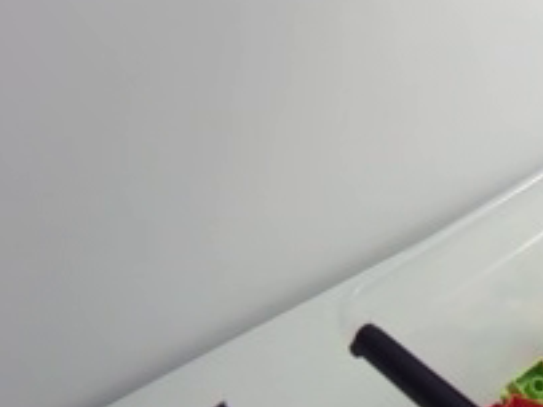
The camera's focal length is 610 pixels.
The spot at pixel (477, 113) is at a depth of 671 mm.
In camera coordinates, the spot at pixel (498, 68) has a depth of 658 mm.
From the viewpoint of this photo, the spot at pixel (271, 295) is 672 mm away.
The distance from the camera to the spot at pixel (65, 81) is 526 mm.
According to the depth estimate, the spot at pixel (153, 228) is 603 mm from the camera.
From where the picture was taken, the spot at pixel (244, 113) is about 591 mm away.
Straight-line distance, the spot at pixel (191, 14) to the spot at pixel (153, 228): 209 mm.
